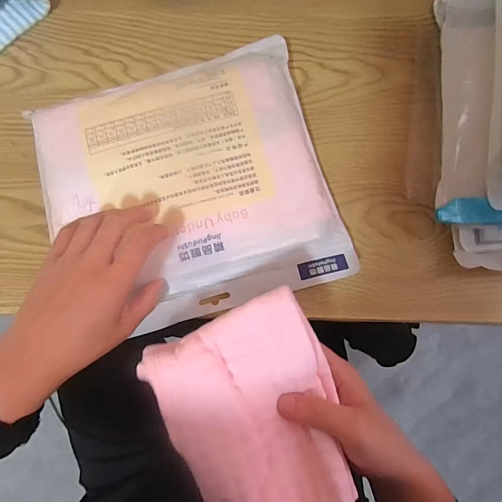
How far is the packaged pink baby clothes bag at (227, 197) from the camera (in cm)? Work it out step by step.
Edge pixels: (50, 239), (315, 155)
Real span ≈ 28.4 cm
Span in pixels = √((315 − 50)² + (239 − 155)²) = 278 px
Focal length ≈ 350 px
Depth = focal length × real span ÷ span in pixels = 350 × 28.4 ÷ 278 = 35.8 cm
